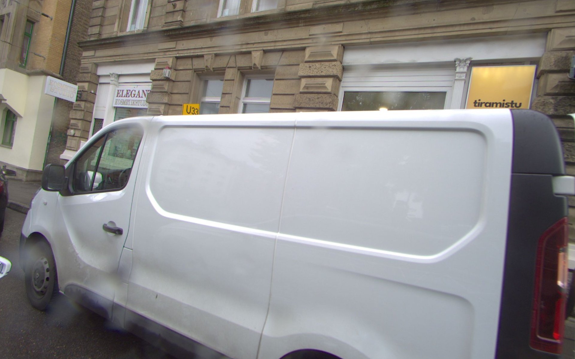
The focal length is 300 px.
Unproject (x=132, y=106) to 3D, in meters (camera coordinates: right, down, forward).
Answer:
(-5.23, -2.36, 10.05)

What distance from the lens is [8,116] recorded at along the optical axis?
15.2 metres

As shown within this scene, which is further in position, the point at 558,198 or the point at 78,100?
the point at 78,100

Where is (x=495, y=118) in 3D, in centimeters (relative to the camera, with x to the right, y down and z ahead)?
(77, -22, 111)

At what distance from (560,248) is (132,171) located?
249cm

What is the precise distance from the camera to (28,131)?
521 inches

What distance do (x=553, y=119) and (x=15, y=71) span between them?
18.3 metres

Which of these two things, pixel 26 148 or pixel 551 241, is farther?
pixel 26 148

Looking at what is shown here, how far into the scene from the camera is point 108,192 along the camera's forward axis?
2.33 metres

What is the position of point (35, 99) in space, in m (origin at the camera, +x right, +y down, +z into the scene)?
(-11.13, -3.41, 13.20)

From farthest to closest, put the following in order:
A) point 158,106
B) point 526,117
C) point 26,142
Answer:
point 26,142 → point 158,106 → point 526,117

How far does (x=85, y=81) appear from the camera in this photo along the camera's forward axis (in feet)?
36.5

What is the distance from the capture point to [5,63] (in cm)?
1288

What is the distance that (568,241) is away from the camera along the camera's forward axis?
3.63 feet

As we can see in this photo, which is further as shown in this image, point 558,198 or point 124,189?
point 124,189

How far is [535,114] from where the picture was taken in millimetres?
1172

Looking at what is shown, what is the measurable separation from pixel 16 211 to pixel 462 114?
9955mm

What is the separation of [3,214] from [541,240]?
6.98 meters

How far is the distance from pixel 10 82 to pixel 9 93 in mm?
487

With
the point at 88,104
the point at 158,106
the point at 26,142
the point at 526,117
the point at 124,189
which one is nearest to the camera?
the point at 526,117

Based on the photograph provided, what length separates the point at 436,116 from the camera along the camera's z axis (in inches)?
46.3

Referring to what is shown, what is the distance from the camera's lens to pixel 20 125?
535 inches

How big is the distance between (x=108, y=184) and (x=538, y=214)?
2874mm
